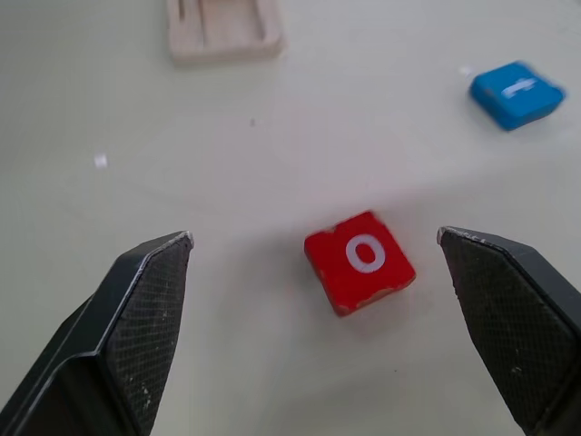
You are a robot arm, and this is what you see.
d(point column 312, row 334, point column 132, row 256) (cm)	6.5
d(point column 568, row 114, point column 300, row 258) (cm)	14.2
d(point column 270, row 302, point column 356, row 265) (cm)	3.2
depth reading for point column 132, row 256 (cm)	7.6
